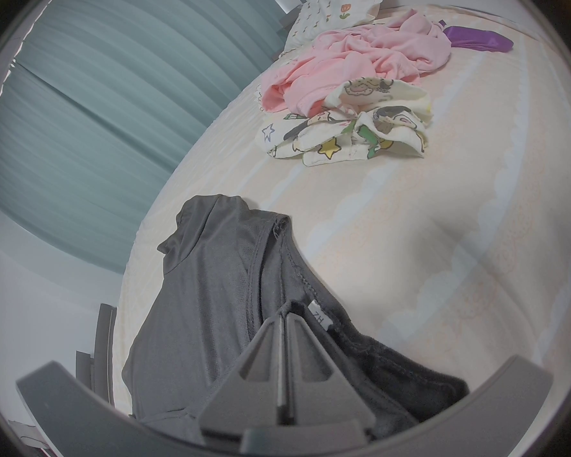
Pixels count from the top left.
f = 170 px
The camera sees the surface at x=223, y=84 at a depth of 992 mm.
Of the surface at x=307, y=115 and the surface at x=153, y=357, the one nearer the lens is the surface at x=307, y=115.
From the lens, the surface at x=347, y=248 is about 106 mm away.
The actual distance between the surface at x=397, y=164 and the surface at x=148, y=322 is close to 429 mm.
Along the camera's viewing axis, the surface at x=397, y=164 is 106 mm out.
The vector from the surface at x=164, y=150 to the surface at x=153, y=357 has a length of 1510 mm.
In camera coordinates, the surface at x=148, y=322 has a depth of 232 mm.
